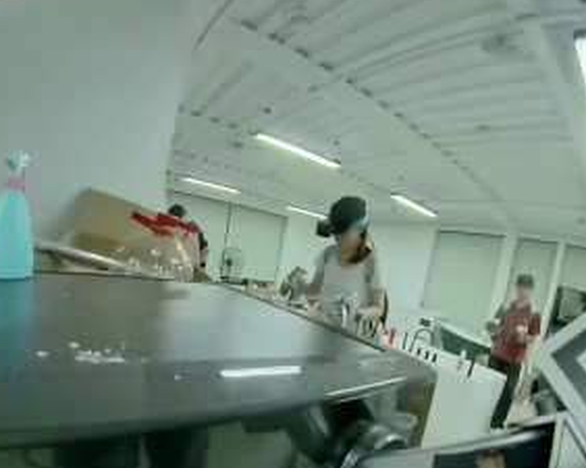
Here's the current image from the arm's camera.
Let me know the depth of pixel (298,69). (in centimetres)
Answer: 267.9 cm
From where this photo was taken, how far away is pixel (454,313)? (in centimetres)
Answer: 484.6 cm
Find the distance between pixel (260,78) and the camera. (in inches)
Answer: 121.8 in
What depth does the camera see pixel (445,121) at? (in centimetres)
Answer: 307.1 cm
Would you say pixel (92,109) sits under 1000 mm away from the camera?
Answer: no
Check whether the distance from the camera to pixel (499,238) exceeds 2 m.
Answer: yes
